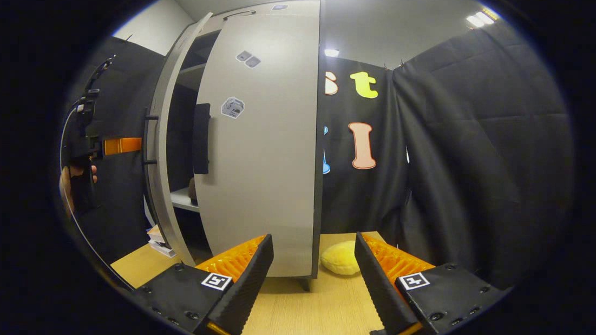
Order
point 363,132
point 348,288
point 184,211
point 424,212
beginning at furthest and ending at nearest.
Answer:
point 363,132 > point 424,212 > point 184,211 > point 348,288

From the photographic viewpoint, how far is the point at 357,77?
1001 mm

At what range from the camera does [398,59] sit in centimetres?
96.6

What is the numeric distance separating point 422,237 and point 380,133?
2.454 feet

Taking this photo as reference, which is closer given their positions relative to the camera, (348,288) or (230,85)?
(230,85)

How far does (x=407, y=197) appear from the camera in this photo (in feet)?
2.858

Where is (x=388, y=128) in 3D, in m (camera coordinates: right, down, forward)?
(0.563, -0.279, 0.949)

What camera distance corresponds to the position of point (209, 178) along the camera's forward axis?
0.898ft

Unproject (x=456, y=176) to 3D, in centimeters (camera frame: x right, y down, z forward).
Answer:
(69.8, 4.8, 52.0)

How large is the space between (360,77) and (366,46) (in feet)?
1.382

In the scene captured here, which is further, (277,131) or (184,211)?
(184,211)

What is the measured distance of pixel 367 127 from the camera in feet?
3.164

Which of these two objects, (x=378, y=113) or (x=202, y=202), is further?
(x=378, y=113)

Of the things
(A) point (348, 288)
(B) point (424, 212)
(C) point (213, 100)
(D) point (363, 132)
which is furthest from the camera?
(D) point (363, 132)

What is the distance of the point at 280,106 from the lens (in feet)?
0.935

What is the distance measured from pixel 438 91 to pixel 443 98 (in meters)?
0.059

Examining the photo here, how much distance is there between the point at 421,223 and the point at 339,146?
697 mm

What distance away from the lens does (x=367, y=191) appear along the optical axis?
0.959 metres

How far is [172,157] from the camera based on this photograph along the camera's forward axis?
0.498m

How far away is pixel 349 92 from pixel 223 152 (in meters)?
0.998

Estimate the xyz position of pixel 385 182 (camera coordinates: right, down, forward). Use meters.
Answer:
(0.524, 0.106, 0.943)

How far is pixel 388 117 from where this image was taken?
95.7 cm

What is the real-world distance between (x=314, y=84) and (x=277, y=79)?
0.232 feet
